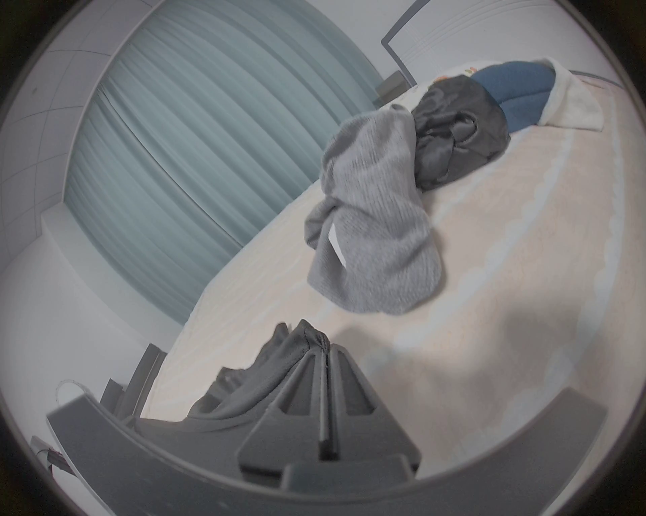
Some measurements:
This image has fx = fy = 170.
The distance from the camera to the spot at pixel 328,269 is 17.3 centimeters.
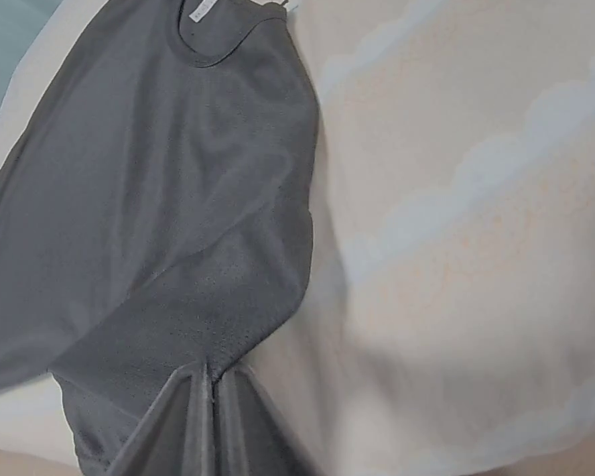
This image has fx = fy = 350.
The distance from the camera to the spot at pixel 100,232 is 20.0 centimeters.
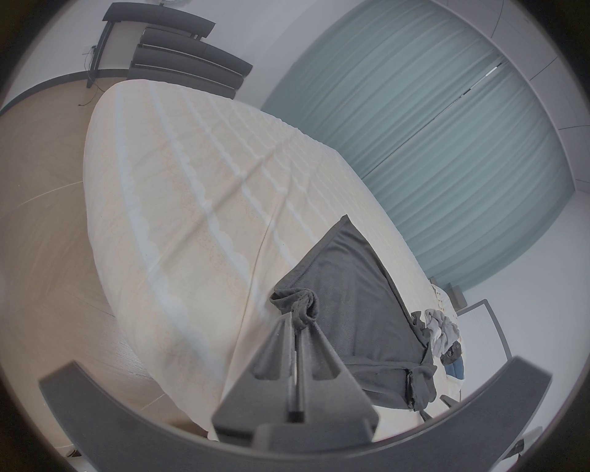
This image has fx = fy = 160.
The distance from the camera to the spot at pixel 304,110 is 160.5 centimeters.
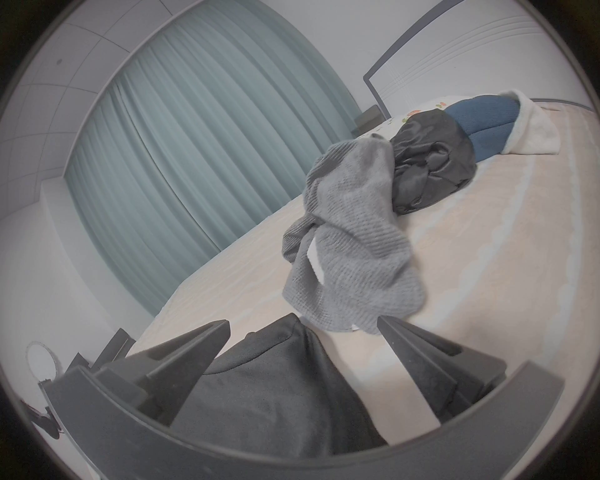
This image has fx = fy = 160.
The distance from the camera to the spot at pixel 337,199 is 13.1 centimeters.
